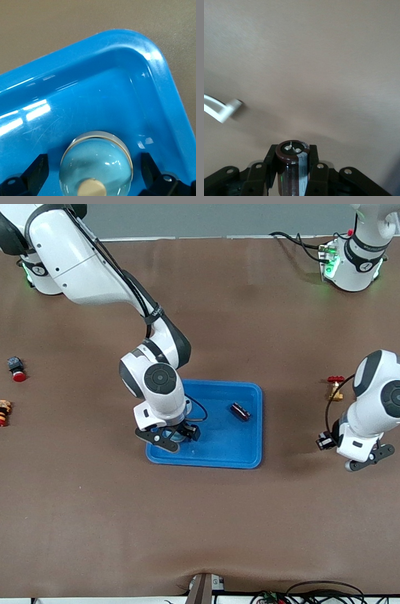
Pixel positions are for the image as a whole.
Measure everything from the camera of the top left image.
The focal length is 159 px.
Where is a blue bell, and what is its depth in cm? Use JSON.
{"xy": [95, 165], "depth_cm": 11.1}
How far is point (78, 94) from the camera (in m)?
0.144
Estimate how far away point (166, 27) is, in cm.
14.3
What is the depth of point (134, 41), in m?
0.112
